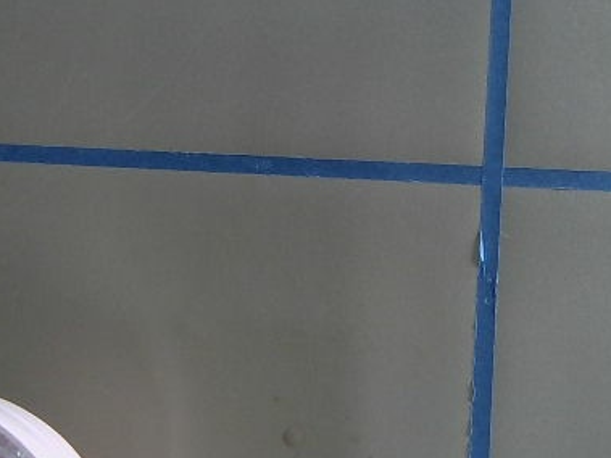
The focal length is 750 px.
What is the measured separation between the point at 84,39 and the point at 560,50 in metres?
0.260

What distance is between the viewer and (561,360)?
1.243 ft

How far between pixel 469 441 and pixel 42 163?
0.274 metres

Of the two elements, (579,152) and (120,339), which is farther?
(120,339)

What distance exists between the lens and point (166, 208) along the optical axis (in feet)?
1.336

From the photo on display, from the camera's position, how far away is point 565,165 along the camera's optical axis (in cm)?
38.3

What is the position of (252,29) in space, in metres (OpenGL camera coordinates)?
(-0.029, 0.109, -0.405)

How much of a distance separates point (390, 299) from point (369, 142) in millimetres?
83

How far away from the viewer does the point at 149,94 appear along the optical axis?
0.411 metres

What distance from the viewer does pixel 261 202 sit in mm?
401

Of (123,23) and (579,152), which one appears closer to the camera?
(579,152)

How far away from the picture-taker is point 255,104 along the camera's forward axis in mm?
404

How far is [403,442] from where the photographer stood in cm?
38.6

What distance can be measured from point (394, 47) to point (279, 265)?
0.432 feet

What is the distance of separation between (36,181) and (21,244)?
0.036 meters

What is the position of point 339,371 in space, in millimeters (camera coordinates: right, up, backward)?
(18, -74, -392)

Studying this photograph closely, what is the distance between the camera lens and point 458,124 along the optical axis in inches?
15.35

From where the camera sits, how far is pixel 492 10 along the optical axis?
0.390 metres

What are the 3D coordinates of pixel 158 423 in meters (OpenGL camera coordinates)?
(-0.078, -0.103, -0.402)

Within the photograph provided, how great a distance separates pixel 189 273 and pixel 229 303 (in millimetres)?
28
